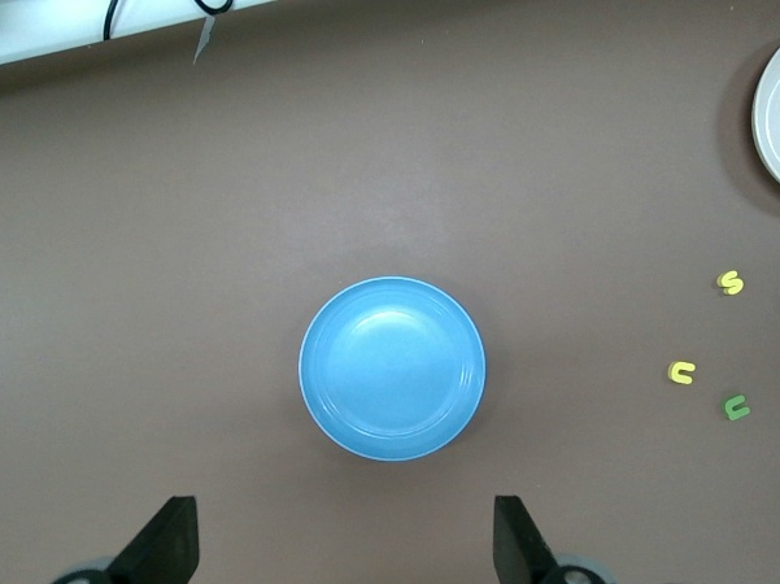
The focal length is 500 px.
Compared with the jaws, is the round mid-blue plate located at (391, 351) on the left or the right?
=> right
How far ahead of the fingertips, along the gripper's axis, is the round mid-blue plate? Measure in centimeters.
=> 38.8 cm
